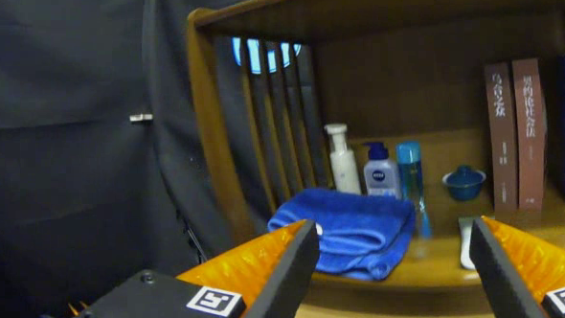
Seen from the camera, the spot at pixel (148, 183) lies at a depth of 152.3 cm.
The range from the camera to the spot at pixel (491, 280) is 9.4 cm.
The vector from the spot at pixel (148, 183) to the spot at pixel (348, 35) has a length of 132.9 cm.
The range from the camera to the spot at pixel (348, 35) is 59.6 cm.
